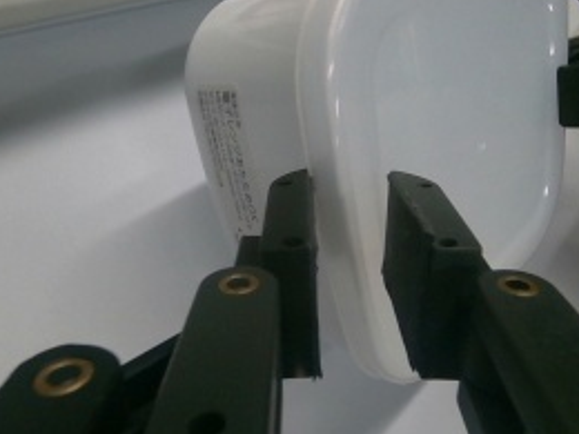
1. So how far is the small printed label at <230, 159> from the spot at pixel <45, 67>?
It's about 9.1 centimetres.
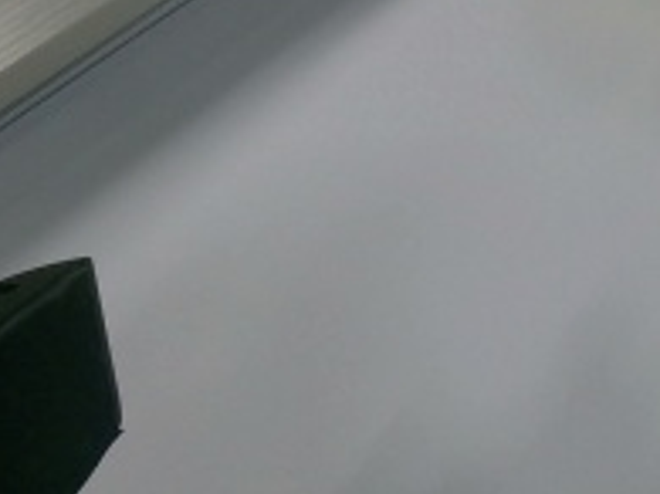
2. So how far is the spot at pixel <38, 367> from the spot at pixel <360, 282>?
It's about 9.8 centimetres.
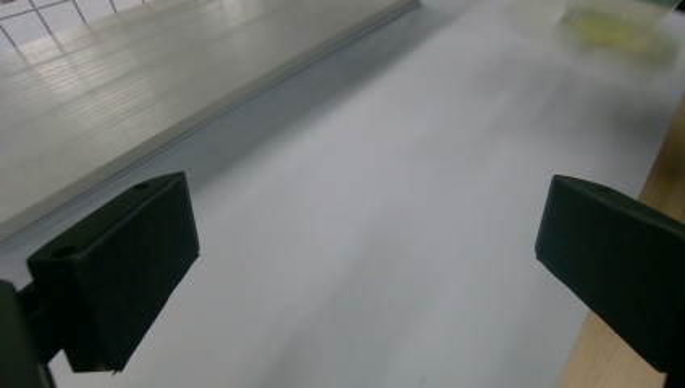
3. So how far is the bowl at <617, 20> from the spot at pixel <535, 301>?
It's about 30.4 centimetres.
